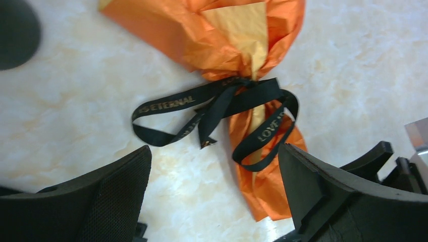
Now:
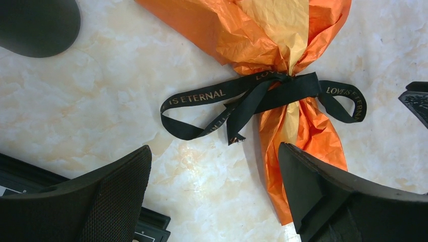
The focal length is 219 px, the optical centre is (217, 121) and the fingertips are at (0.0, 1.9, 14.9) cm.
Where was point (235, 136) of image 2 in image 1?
[206, 140]
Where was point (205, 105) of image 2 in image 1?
[175, 112]
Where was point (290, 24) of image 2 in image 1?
[251, 33]
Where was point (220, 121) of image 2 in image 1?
[191, 126]
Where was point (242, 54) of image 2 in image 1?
[207, 61]
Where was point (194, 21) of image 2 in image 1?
[160, 31]
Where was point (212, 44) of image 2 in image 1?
[179, 52]
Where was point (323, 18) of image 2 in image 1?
[280, 27]
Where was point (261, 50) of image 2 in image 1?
[225, 57]
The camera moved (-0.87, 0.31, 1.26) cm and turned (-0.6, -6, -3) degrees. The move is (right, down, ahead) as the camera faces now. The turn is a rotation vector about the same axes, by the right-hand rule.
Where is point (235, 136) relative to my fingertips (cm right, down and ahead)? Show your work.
Match in image 1: (206, 140)
Lens distortion: small
Corrected for the turn = (206, 140) rotated by (0.6, 6, 3) degrees = (228, 138)
Disparity in x = 228 - 235 = -7 px, too small to triangulate
Depth ≈ 32.7 cm
Right of the camera = (x - centre x) · depth / focal length = (235 - 217) · 32.7 / 219 = 2.7 cm
Down from the camera = (y - centre y) · depth / focal length = (136 - 121) · 32.7 / 219 = 2.2 cm
From the fingertips = (right, down, depth) - fingertips = (2.7, 2.2, 32.7) - (0.0, 1.9, 14.9) = (2.7, 0.3, 17.8) cm
If I closed now, would that point be between the fingertips? no
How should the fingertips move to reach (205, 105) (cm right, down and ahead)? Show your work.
Match in image 1: (175, 112)
Lens distortion: small
Corrected for the turn = (175, 112) rotated by (0.6, 6, 3) degrees = (199, 108)
Disparity in x = 199 - 205 = -6 px, too small to triangulate
Depth ≈ 31.6 cm
Right of the camera = (x - centre x) · depth / focal length = (205 - 217) · 31.6 / 219 = -1.7 cm
Down from the camera = (y - centre y) · depth / focal length = (105 - 121) · 31.6 / 219 = -2.3 cm
From the fingertips = (right, down, depth) - fingertips = (-1.7, -2.3, 31.6) - (0.0, 1.9, 14.9) = (-1.7, -4.2, 16.7) cm
If I closed now, would that point be between the fingertips? no
